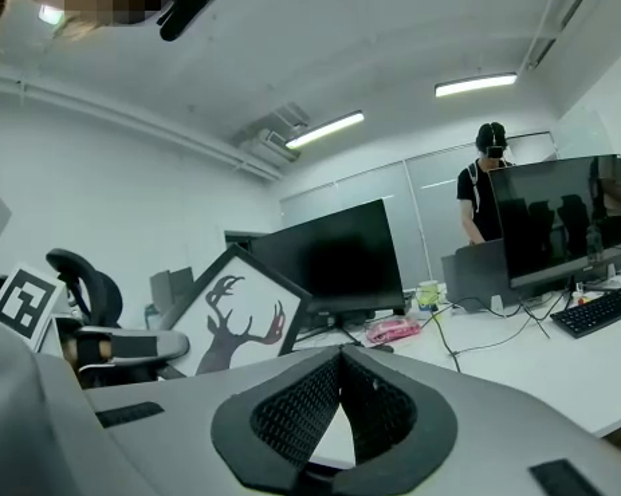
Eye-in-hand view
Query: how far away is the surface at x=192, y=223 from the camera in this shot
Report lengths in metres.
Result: 2.538
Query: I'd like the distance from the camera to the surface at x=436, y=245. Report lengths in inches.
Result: 102.4
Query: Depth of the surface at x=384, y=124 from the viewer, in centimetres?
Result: 285.7
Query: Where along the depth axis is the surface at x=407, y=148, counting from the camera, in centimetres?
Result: 272.4
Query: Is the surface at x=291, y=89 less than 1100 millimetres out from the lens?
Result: No.
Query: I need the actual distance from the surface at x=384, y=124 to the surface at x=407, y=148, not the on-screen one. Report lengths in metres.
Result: 0.583
